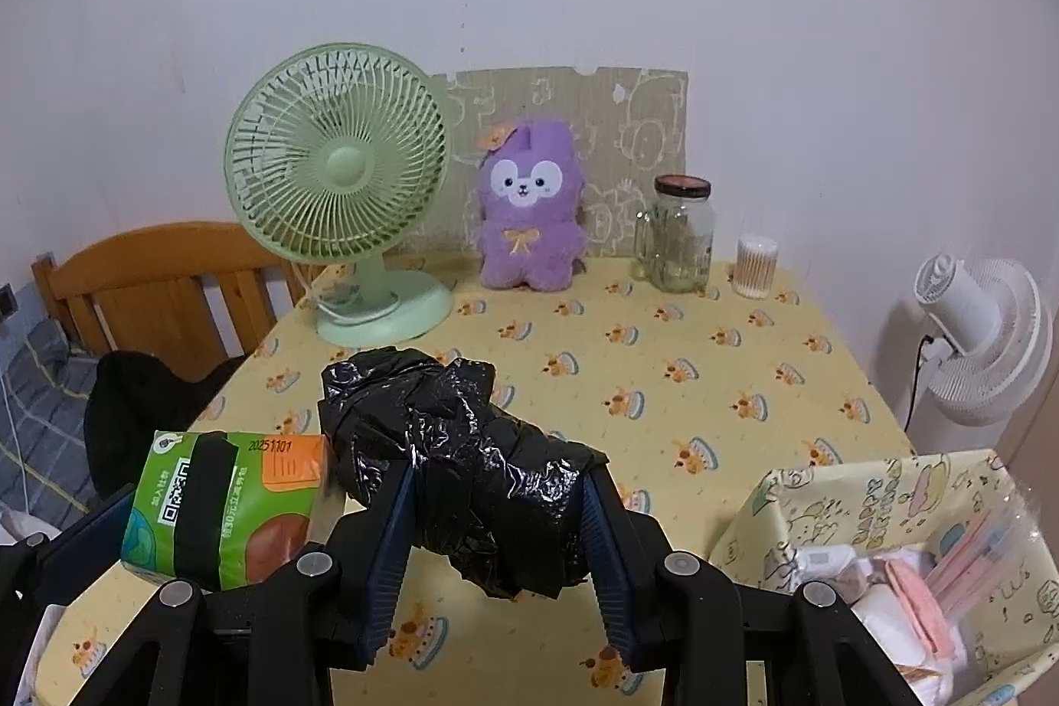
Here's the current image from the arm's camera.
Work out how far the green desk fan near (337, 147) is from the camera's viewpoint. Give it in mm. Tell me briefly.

Around 357 millimeters.

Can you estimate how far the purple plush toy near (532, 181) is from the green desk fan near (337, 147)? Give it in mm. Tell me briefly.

Somewhere around 263 millimeters.

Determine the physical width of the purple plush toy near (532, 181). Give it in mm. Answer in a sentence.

My estimate is 117 millimeters.

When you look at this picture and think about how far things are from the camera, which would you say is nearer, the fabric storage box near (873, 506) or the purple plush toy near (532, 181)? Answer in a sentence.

The fabric storage box is closer.

